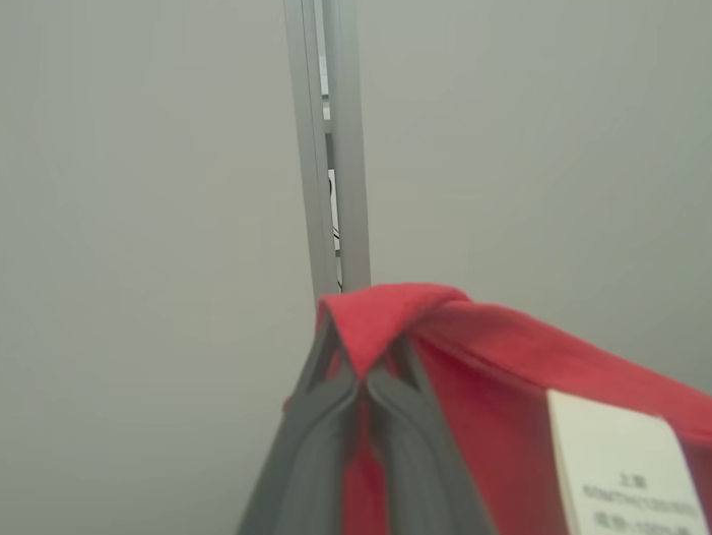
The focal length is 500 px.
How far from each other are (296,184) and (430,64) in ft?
0.701

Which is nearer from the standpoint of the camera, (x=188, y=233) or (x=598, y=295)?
(x=188, y=233)

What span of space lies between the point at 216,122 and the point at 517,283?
447 millimetres

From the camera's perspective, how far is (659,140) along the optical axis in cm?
69.6

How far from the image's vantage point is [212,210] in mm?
569

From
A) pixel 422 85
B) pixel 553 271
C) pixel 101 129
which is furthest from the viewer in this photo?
pixel 553 271

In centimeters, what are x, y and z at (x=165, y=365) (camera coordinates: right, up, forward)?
(-22.7, -11.7, 59.5)

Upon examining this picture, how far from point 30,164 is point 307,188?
287 mm

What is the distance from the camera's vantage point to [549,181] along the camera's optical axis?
2.205 feet

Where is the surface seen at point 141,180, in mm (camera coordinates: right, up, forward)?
(-230, 93, 542)

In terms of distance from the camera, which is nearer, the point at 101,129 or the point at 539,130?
the point at 101,129

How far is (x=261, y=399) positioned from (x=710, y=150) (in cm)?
73.7

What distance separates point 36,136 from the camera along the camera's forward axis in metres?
0.506

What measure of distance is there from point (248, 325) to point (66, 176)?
25.3cm

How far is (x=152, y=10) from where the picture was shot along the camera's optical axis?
1.652 feet

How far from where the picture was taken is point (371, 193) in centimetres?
62.0

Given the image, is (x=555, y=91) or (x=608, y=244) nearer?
(x=555, y=91)

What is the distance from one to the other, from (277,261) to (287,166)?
0.113 meters

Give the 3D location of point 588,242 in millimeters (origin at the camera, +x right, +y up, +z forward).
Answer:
(337, 36, 710)

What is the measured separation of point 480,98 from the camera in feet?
2.033

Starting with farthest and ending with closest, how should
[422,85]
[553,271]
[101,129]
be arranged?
[553,271] → [422,85] → [101,129]

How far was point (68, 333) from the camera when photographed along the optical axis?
22.02 inches

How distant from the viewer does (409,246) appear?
0.649m
